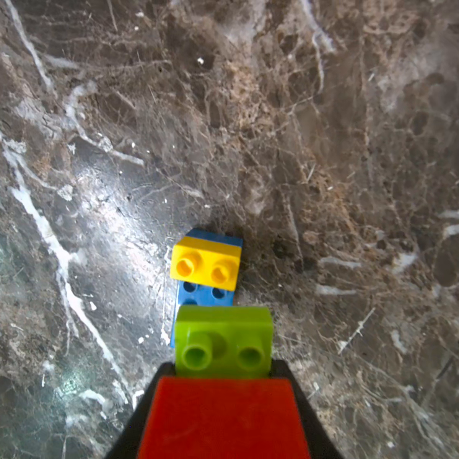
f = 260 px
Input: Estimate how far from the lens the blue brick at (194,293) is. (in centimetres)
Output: Around 14.0 cm
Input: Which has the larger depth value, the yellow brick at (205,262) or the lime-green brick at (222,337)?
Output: The yellow brick
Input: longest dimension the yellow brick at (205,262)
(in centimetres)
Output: Around 3.2 cm
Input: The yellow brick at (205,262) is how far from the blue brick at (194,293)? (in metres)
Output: Around 0.028 m
